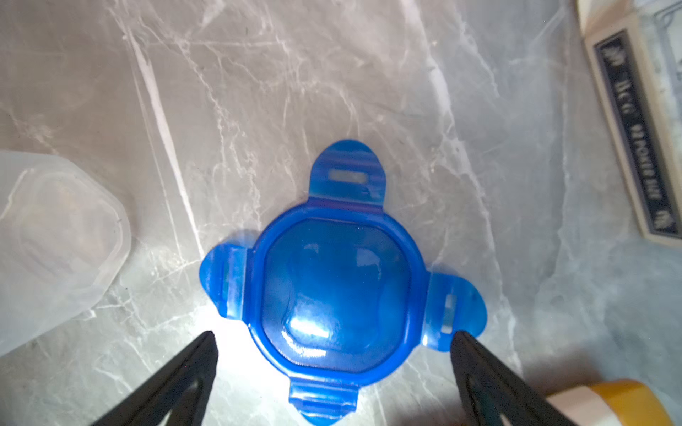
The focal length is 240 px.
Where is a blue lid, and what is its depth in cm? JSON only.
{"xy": [337, 291], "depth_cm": 11.3}
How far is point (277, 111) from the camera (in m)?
0.110
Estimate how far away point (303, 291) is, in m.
0.114
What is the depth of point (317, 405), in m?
0.120
